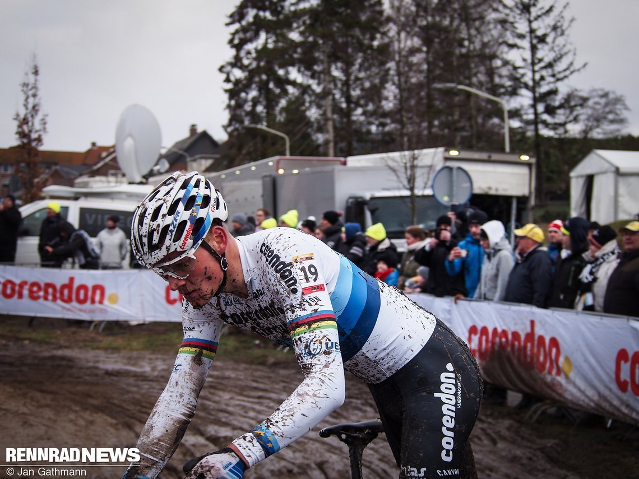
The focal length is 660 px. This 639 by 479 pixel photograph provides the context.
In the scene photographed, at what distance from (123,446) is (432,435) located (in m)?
4.19

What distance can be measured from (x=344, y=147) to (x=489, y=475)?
34210 mm

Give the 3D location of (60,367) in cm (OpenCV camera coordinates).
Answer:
(-387, 192, 982)

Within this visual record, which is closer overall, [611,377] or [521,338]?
[611,377]

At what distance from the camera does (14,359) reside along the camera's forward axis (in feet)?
34.1

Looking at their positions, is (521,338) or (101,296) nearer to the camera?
(521,338)

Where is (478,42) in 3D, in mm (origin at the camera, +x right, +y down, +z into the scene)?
(8715, -10790, 35969)

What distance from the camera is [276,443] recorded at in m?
2.24

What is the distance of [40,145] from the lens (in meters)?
25.2

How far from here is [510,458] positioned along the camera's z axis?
241 inches

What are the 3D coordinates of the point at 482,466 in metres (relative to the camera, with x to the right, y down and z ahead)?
(1.47, 2.04, 5.89)

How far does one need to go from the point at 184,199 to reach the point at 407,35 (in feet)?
111

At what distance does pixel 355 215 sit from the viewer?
16.1 meters

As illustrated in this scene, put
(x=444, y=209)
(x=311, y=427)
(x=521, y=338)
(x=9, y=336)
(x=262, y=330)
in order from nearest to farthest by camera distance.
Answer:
(x=311, y=427) < (x=262, y=330) < (x=521, y=338) < (x=9, y=336) < (x=444, y=209)

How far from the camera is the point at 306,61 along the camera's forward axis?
3491cm

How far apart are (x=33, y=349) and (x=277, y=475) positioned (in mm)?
7385

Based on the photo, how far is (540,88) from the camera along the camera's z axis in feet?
120

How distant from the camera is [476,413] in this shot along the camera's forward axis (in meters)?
2.99

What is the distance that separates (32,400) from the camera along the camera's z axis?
7.73 meters

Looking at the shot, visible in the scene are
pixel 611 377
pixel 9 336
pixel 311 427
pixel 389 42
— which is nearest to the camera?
pixel 311 427

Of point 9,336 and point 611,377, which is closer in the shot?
point 611,377

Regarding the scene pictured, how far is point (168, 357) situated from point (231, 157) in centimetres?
3114

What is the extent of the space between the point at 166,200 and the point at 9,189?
61463 mm
